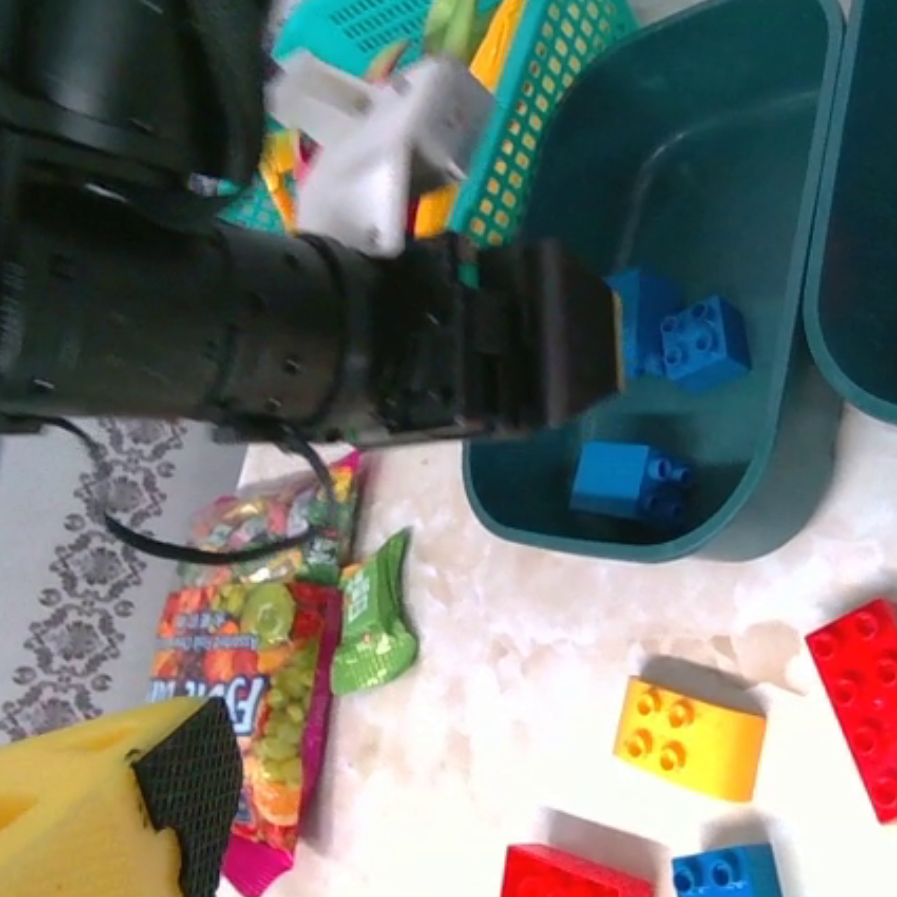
**Question:** From the camera's view, the space between the yellow brick at <689, 737> and the red brick at <874, 701> lies on which side of the red brick at <874, 701>, right or left?
**Answer:** left

**Question:** To crop this photo so the yellow brick at <689, 737> stays in but the red brick at <874, 701> is cut off, which side should I trim from, right or left?
**Answer:** right

